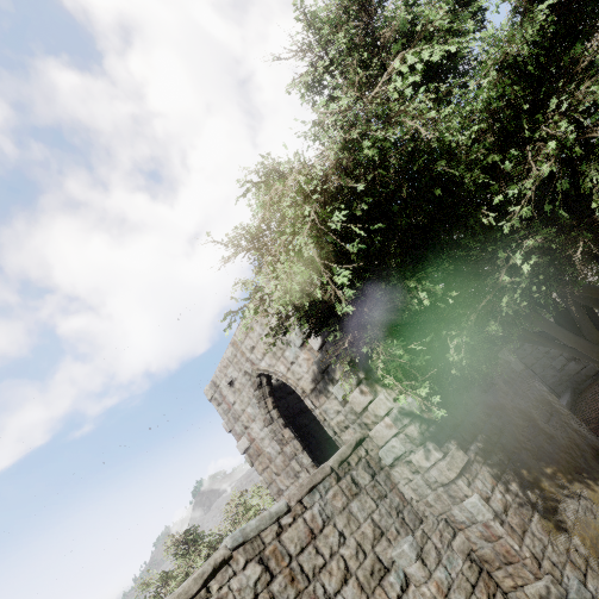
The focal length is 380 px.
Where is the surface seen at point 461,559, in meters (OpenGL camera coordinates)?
(3.08, -4.90, -7.01)

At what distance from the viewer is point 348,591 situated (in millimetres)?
6277

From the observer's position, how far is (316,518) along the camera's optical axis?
6.91 meters

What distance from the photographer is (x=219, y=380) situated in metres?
12.4

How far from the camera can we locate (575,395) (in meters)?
14.3

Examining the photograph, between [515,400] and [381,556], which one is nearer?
[381,556]

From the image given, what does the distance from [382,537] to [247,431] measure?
575 cm

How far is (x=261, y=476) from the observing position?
1184 cm

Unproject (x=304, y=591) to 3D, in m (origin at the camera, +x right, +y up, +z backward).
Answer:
(0.11, -4.57, -6.04)

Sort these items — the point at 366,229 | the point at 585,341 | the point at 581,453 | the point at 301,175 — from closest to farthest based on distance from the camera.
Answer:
1. the point at 301,175
2. the point at 366,229
3. the point at 585,341
4. the point at 581,453

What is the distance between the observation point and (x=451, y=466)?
23.8 ft

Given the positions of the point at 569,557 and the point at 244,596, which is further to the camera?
the point at 569,557

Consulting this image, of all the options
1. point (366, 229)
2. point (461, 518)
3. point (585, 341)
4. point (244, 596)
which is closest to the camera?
point (366, 229)

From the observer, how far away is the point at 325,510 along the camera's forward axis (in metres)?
7.08

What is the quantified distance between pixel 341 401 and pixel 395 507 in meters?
2.43

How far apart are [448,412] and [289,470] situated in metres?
4.88

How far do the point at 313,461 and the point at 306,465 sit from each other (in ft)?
0.96

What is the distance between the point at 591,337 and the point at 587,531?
170 inches

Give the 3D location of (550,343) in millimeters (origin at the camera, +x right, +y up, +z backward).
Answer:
(5015, -878, -7180)

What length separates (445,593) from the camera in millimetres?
6490

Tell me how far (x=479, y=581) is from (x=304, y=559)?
3.40 m

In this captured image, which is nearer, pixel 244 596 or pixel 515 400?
pixel 244 596

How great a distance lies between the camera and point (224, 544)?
6.07 metres
